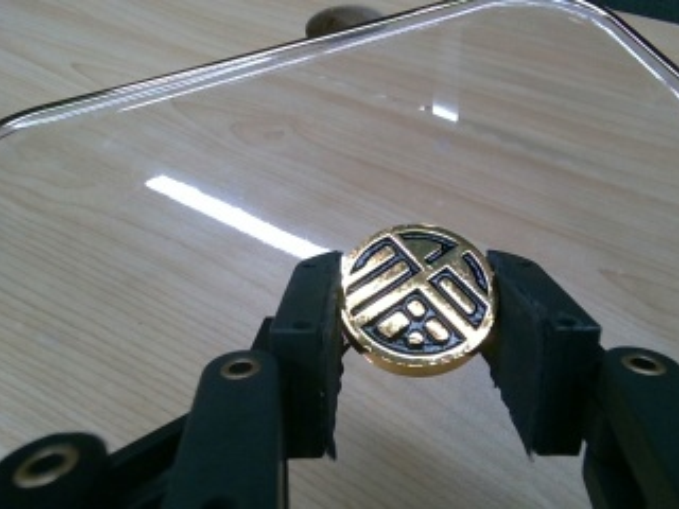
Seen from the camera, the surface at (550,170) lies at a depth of 20.1 centimeters.
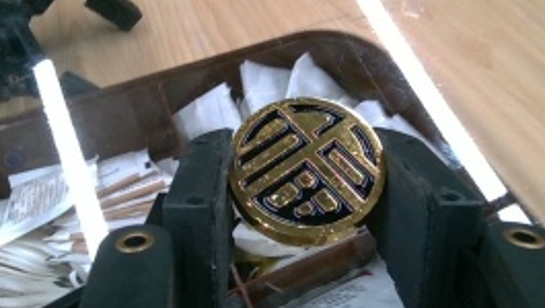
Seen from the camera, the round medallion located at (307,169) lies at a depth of 9.4 centimeters.
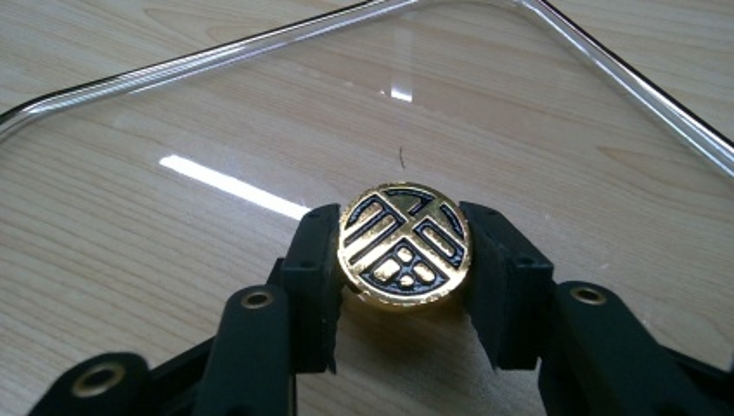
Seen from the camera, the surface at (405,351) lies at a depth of 10.4 centimeters.
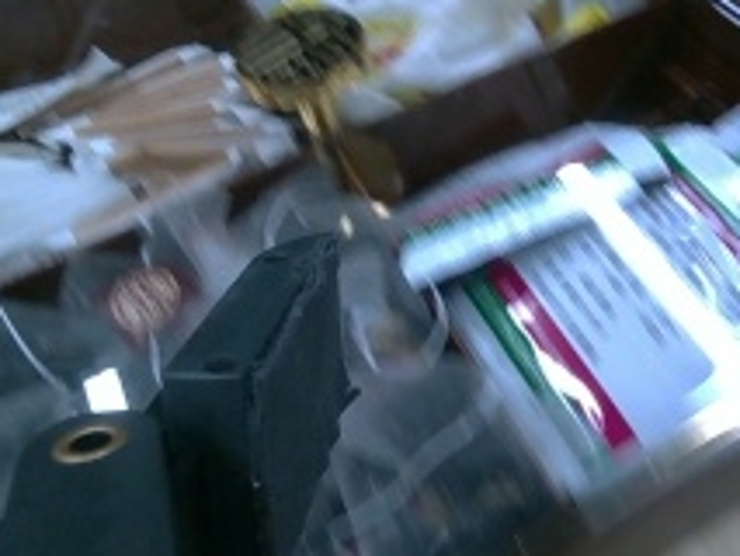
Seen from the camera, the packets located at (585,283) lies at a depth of 17.2 centimeters.
